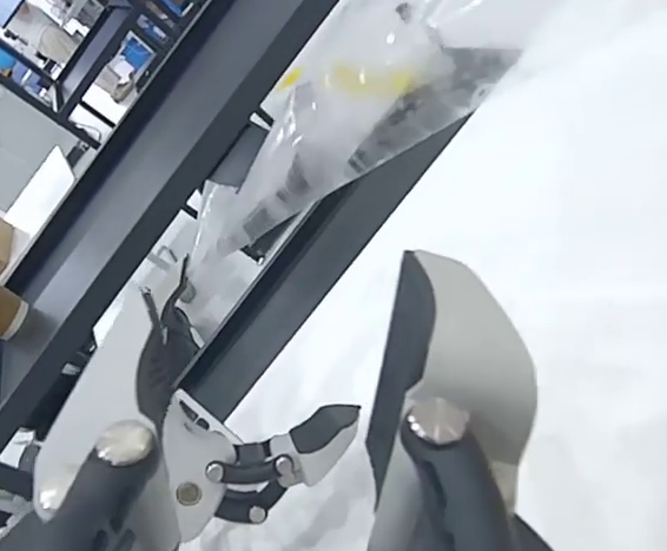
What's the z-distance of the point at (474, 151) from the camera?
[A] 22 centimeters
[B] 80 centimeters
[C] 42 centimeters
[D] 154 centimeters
[C]
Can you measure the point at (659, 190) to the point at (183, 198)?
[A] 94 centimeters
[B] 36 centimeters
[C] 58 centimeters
[B]
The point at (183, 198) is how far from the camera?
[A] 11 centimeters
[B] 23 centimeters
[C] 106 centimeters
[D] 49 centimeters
[D]
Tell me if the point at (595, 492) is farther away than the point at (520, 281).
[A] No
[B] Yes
[A]
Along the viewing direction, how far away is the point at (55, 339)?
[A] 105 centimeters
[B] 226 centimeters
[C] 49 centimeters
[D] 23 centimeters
[C]
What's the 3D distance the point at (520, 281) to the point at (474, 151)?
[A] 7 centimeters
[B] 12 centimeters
[B]
